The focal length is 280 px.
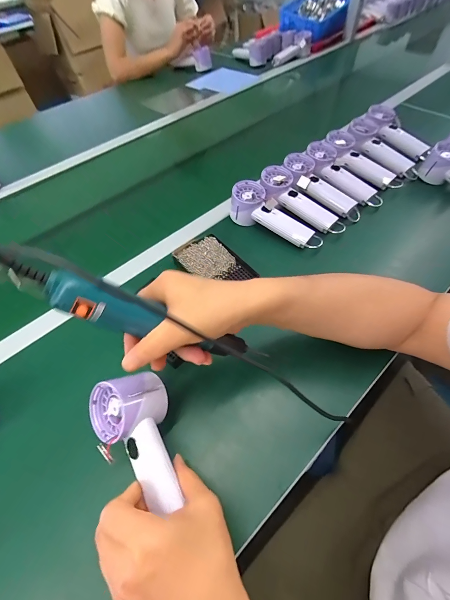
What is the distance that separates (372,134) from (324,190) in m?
0.23

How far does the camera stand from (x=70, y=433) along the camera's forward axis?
18.81 inches

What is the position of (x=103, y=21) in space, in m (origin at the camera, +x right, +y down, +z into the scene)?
(-0.455, -1.041, 1.043)

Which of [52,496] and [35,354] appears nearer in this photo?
[52,496]

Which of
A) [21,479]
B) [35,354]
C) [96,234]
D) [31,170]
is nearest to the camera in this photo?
[21,479]

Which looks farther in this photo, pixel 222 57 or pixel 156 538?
pixel 222 57

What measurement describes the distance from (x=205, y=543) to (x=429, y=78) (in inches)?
49.34

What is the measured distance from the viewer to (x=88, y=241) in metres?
0.93

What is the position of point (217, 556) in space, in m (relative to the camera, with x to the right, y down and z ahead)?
(-0.006, 0.205, 0.222)

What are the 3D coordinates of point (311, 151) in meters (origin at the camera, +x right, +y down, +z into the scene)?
(0.192, -0.329, 0.618)

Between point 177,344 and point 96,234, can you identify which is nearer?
point 177,344

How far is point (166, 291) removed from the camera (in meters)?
0.26

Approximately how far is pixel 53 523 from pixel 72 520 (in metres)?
0.03

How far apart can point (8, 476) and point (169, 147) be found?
1.18 metres

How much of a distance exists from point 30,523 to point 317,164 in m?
0.77

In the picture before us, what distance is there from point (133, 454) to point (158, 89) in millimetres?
1469

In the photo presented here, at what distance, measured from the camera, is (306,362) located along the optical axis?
42.3 cm

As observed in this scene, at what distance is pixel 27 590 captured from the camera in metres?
0.33

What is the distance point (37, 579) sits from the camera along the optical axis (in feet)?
1.13

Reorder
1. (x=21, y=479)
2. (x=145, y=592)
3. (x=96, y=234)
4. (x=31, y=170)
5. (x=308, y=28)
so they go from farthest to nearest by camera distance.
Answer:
(x=31, y=170)
(x=308, y=28)
(x=96, y=234)
(x=21, y=479)
(x=145, y=592)

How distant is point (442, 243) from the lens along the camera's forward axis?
0.65 m

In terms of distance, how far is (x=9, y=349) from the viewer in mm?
458

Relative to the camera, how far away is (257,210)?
53.3 cm
